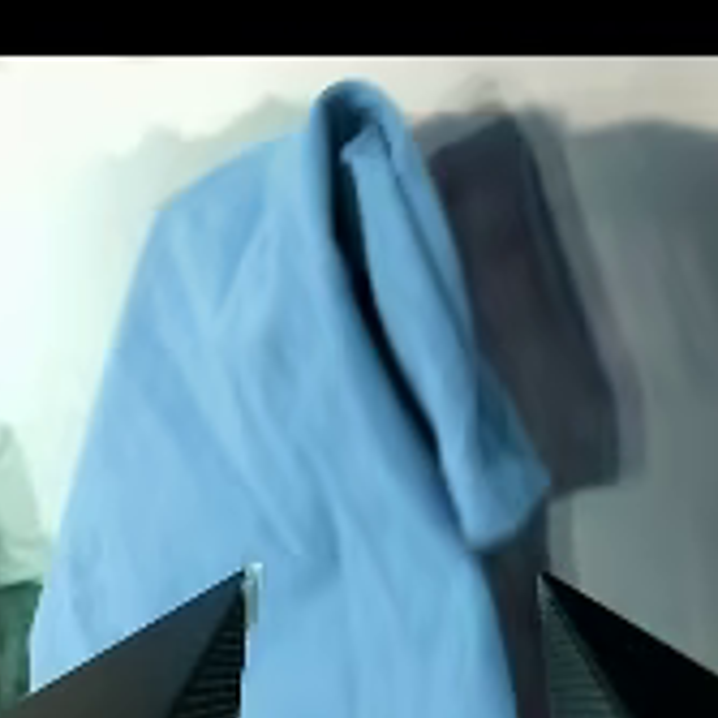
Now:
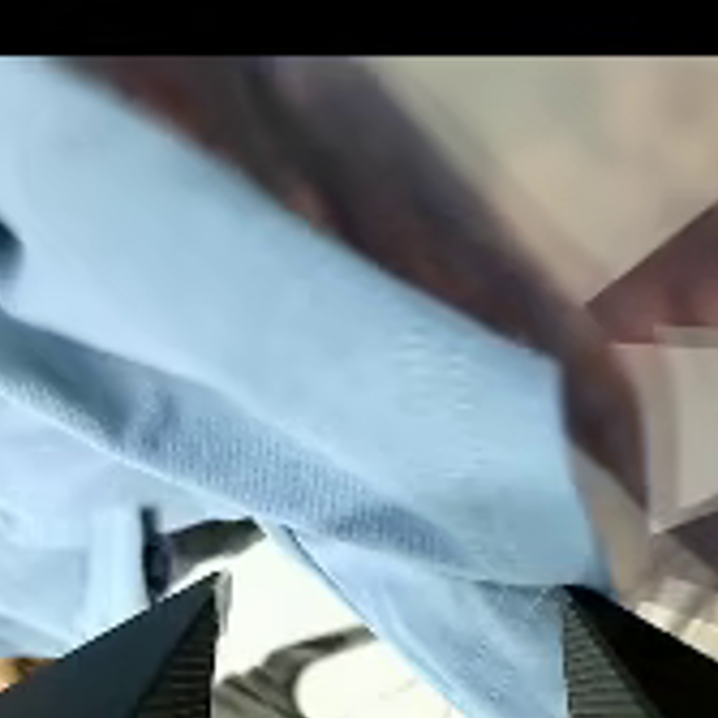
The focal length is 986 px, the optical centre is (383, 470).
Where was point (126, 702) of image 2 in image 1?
on the gripper
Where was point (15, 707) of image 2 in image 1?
on the gripper
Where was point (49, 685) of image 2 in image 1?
on the gripper
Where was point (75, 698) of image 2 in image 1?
on the gripper
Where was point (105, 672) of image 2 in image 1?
on the gripper
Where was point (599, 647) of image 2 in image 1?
on the gripper
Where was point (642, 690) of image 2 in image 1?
on the gripper
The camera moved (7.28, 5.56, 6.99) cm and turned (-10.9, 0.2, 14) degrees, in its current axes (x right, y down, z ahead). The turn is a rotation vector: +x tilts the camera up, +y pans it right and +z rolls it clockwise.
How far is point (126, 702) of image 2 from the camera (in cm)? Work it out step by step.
Same point in image 1: it moves with the camera, so can't triangulate
Depth by eye ~ 14.0 cm
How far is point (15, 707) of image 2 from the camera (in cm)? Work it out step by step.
Same point in image 1: it moves with the camera, so can't triangulate
Depth by eye ~ 13.6 cm
